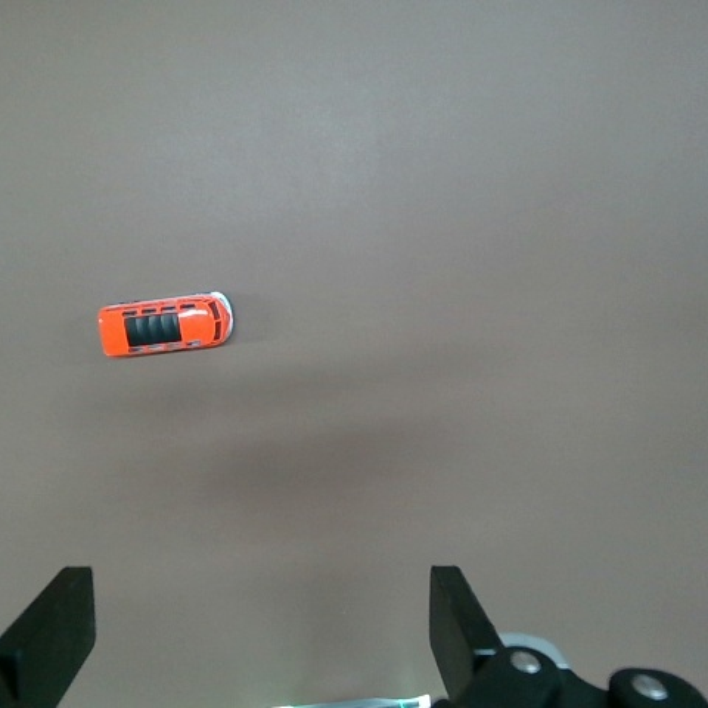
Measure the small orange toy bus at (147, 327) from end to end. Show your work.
Physical size ≈ 12.5 cm
Opposite edges: (99, 333), (232, 317)
Size in the image = sqrt((232 - 99)^2 + (333 - 317)^2) = 134 px
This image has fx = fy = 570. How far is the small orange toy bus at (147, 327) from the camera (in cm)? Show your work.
Depth = focal length * physical size / size in the image = 570 * 12.5 / 134 = 53.2 cm
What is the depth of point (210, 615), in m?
0.650
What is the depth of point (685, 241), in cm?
57.0
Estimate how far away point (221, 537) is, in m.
0.631
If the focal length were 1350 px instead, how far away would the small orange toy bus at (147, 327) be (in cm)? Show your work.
Depth = focal length * physical size / size in the image = 1350 * 12.5 / 134 = 125.9 cm
